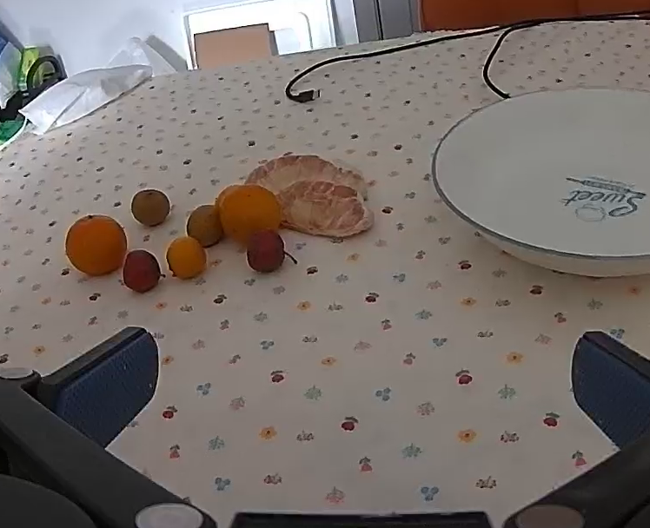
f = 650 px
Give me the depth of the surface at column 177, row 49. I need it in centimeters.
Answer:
194.1 cm
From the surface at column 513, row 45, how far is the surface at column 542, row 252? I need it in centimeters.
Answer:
40.7 cm
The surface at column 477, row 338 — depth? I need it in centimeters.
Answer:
31.1 cm
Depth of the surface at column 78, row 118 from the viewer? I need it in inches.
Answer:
26.3 in
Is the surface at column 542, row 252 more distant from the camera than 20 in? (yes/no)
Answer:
No
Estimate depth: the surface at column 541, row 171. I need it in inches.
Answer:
16.0 in
